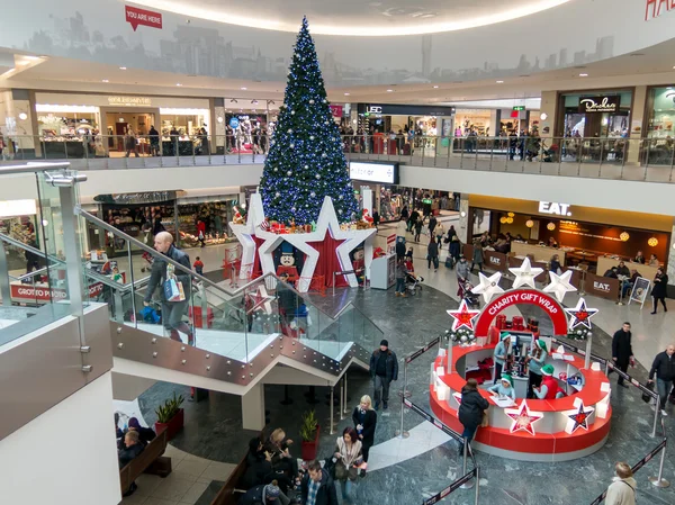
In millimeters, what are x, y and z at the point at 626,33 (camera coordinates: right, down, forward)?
(6859, -5214, 13094)

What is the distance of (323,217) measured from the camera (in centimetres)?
1777

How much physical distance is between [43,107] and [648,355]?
22.3 meters

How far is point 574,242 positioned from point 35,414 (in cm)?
2142

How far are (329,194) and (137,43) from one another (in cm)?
746

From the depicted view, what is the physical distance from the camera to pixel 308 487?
6.89 metres

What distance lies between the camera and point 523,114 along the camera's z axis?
38094 millimetres

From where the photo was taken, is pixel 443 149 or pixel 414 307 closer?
pixel 414 307

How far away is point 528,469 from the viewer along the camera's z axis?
8547mm

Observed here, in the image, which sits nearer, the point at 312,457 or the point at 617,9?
the point at 312,457

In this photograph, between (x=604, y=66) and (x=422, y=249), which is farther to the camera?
(x=422, y=249)

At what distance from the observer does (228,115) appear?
2722 centimetres

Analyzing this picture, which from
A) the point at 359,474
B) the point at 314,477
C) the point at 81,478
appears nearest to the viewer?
the point at 81,478

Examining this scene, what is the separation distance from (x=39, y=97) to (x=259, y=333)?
18.7 m

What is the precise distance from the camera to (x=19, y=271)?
394cm

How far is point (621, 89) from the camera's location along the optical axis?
65.3 ft

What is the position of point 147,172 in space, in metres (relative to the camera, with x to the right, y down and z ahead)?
(-6.77, -2.85, 19.67)

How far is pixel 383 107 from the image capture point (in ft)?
98.2

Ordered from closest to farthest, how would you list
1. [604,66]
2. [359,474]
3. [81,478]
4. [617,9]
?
[81,478], [359,474], [617,9], [604,66]

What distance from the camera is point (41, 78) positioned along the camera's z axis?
20.2m

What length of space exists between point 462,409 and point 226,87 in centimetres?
1980

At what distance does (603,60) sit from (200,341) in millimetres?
13333

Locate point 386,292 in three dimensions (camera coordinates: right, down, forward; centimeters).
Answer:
(158, 131, 1781)
